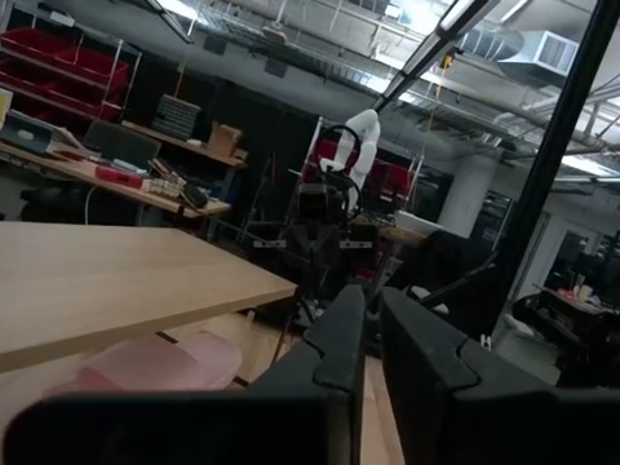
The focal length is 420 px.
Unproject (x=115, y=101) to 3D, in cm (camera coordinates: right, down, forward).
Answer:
(-196.4, -132.9, 435.5)

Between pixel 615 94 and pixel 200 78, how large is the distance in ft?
13.421

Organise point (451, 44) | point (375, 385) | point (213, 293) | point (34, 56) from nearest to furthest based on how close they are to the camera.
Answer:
point (213, 293), point (375, 385), point (451, 44), point (34, 56)

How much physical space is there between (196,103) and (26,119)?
283.4cm

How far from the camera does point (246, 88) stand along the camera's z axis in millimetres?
4622

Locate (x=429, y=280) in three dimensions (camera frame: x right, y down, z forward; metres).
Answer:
(0.668, 0.270, 2.296)

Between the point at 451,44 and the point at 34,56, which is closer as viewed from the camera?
the point at 451,44

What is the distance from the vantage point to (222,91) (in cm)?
461.4

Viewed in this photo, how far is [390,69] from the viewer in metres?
4.014

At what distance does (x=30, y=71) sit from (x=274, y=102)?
2.363 metres

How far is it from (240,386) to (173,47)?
4.792 meters

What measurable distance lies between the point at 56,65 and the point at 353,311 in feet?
16.693

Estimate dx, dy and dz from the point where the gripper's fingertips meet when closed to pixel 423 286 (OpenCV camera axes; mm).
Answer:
(615, 279, 2190)

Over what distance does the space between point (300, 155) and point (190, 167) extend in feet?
3.838

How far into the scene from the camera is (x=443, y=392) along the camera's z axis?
60mm

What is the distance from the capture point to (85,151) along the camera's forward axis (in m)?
2.190

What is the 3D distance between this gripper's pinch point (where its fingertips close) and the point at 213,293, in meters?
0.304

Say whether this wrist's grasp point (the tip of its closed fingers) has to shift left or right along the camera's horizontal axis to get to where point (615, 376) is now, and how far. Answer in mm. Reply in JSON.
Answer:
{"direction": "right", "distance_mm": 604}

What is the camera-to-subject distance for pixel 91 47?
13.966 feet

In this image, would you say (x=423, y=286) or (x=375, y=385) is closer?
(x=375, y=385)

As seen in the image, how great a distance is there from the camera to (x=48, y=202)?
7.801ft

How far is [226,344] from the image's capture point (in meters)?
0.582

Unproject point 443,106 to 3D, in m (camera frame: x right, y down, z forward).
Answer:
(1.516, -1.424, 4.654)

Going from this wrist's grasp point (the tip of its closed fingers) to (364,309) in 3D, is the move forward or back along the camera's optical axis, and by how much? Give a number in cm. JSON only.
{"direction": "back", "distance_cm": 2.0}

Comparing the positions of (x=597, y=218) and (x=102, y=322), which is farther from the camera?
(x=597, y=218)

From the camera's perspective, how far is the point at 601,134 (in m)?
4.222

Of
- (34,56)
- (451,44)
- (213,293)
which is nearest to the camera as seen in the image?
(213,293)
